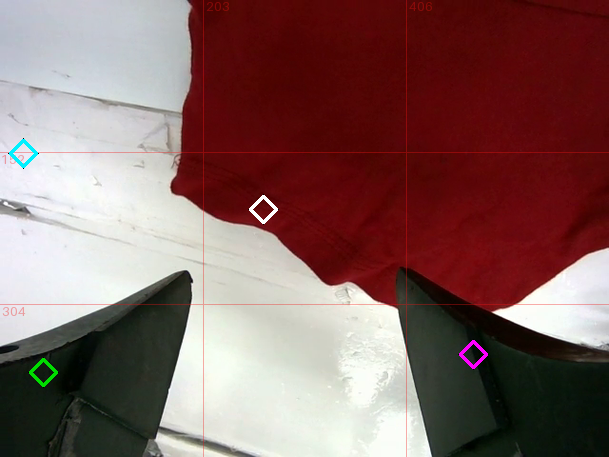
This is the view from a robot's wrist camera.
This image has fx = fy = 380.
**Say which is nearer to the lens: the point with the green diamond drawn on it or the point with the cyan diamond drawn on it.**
the point with the green diamond drawn on it

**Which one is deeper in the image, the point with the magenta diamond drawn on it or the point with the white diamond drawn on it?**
the point with the white diamond drawn on it

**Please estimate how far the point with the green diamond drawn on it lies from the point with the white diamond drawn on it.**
13 cm

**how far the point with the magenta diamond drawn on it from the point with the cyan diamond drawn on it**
27 cm

